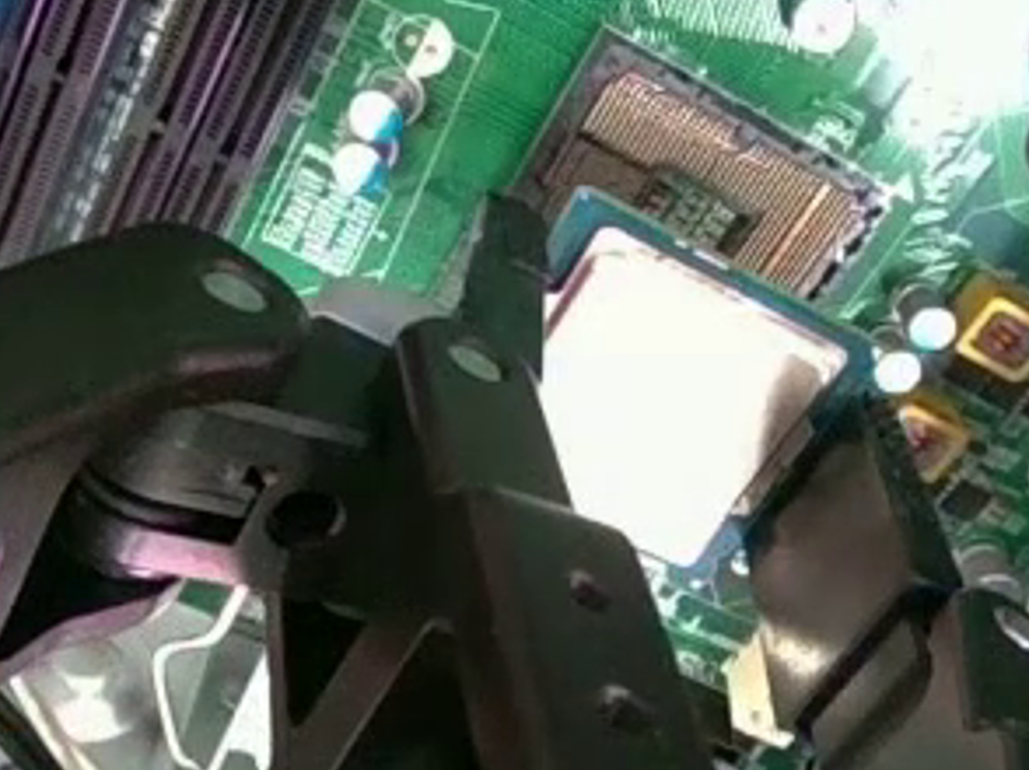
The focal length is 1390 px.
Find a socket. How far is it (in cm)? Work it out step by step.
Pixel: (712, 159)
Opposite edges: (553, 105), (839, 268)
Size in the image = √((839 − 553)² + (268 − 105)²) = 329 px
Real size ≈ 4.2 cm
Depth = focal length × real size ÷ size in the image = 1390 × 4.2 ÷ 329 = 17.7 cm
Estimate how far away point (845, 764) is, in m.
0.124
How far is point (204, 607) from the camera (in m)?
0.206
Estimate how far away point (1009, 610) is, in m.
0.123
